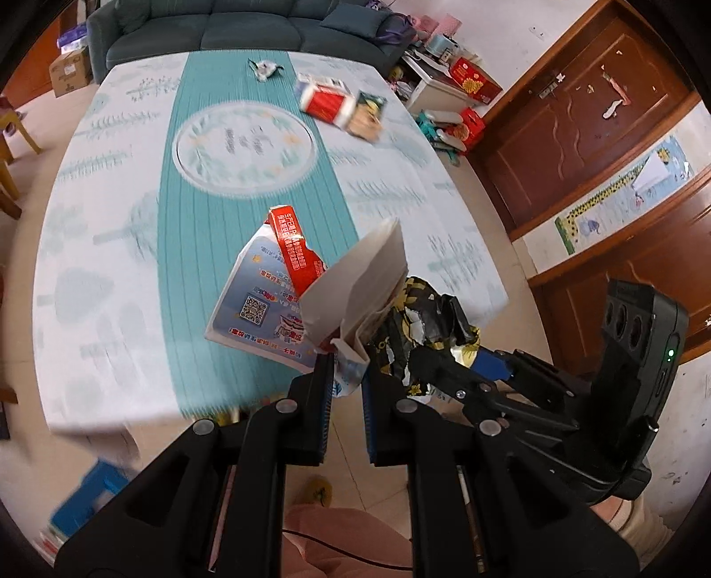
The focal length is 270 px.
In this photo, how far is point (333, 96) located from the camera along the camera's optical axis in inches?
13.74

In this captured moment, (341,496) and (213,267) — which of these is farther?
(341,496)

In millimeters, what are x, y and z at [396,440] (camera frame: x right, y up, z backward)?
(14, -45, -66)

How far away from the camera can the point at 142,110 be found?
0.26 metres

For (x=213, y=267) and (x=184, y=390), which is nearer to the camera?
(x=184, y=390)

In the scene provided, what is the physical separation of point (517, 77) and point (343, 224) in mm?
2059

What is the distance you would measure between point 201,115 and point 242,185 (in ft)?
0.51

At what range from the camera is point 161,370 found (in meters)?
0.18

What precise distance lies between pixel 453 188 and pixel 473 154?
1.98 meters

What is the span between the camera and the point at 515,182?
1.74 metres

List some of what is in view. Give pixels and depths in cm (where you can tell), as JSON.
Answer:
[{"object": "green packet", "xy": [366, 118], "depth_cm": 37.2}, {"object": "blue box", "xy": [95, 494]}, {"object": "teal sofa", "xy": [231, 26]}, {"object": "table", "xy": [111, 248]}, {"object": "crumpled white wrapper", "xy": [266, 69], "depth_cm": 37.1}]

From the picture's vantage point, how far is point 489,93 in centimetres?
142.3

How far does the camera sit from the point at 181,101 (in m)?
0.29

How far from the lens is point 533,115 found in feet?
4.61

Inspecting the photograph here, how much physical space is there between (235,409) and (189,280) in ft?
0.39

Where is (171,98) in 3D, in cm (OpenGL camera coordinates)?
(-27.2, 27.7, -28.3)

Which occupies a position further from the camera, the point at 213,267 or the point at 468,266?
the point at 468,266

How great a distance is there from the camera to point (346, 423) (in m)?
0.85
